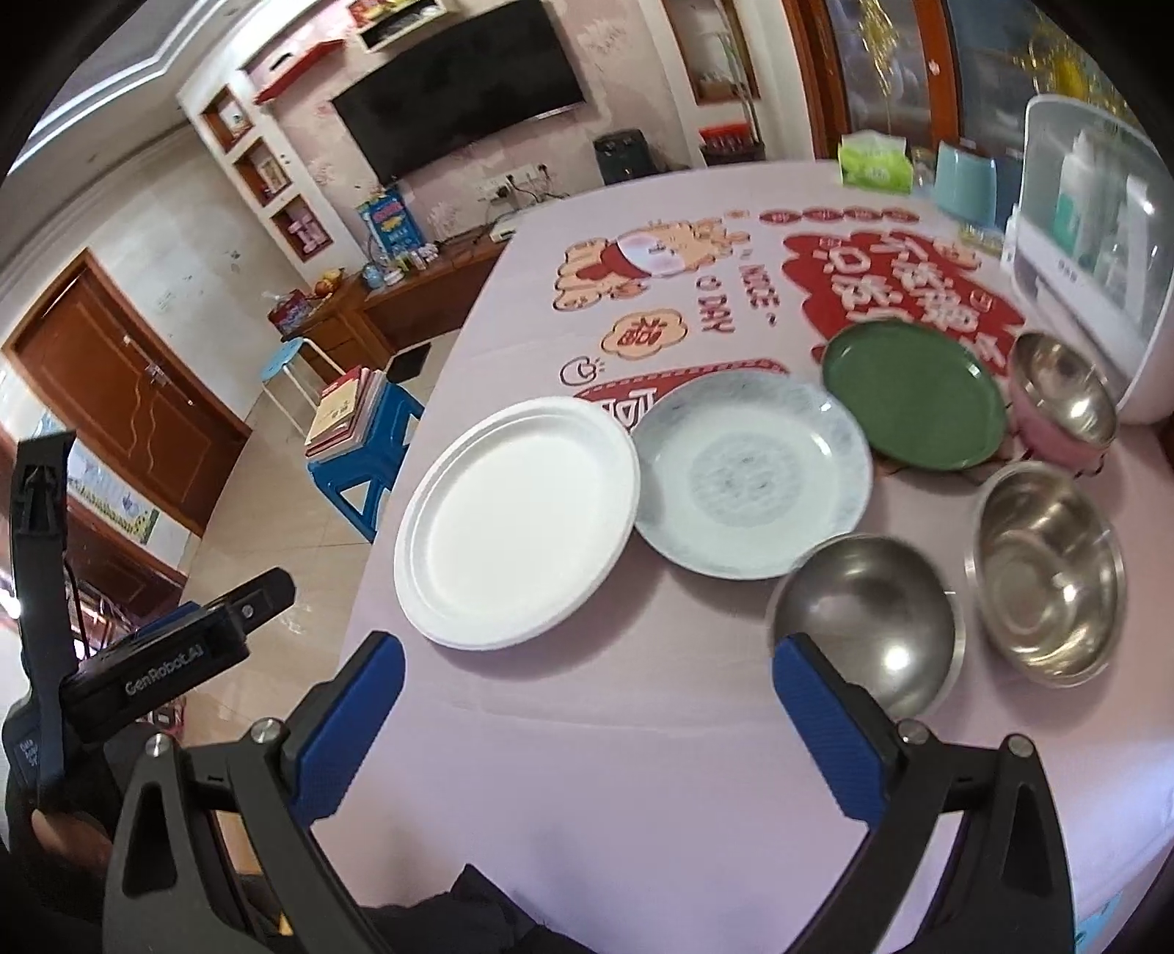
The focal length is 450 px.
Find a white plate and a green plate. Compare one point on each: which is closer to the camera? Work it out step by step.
White plate: pixel (515, 525), depth: about 37.0 cm
Green plate: pixel (923, 398), depth: about 29.3 cm
Comparison: 29.3 < 37.0
Closer: green plate
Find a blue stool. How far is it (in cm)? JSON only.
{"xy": [373, 465], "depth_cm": 103.5}
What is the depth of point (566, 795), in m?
0.242
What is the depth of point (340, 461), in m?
1.016
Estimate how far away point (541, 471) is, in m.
0.389
